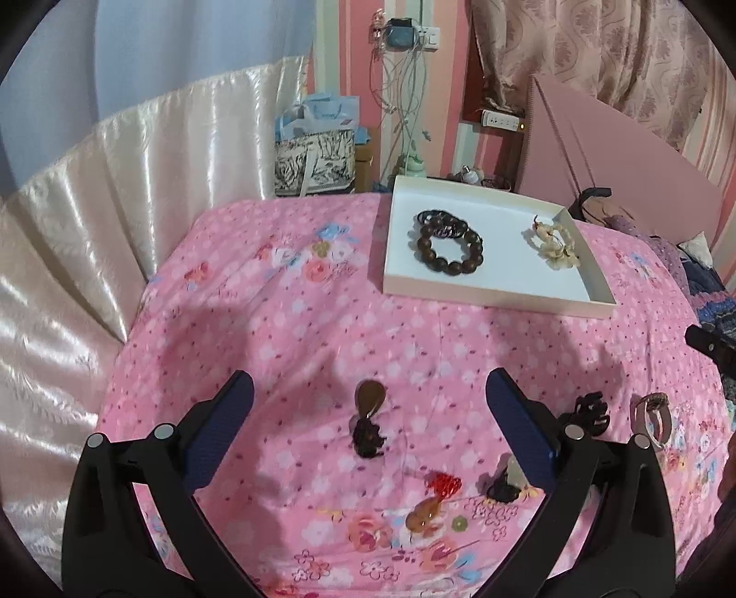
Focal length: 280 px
Which is closer to where the photo was taken from, the surface at [537, 271] or the surface at [513, 295]?
[A] the surface at [513, 295] [B] the surface at [537, 271]
=> A
Which is closer to where the photo was taken from, the surface at [473, 367] or the surface at [545, 214]?
[A] the surface at [473, 367] [B] the surface at [545, 214]
=> A
Which is closer to where the photo was taken from, the surface at [553, 232] or the surface at [223, 324]?
[A] the surface at [223, 324] [B] the surface at [553, 232]
=> A
What's the spatial distance between the surface at [537, 271] and the surface at [545, 214]?
[A] 5 in [B] 10 in [C] 7 in [D] 3 in
=> C
